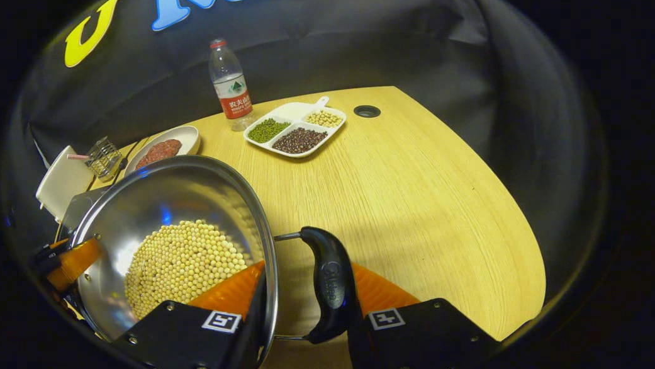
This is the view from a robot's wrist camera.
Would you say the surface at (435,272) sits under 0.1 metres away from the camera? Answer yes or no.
no

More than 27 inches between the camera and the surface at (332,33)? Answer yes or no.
no

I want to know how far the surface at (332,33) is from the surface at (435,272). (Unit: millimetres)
541

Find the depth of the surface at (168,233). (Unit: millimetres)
173

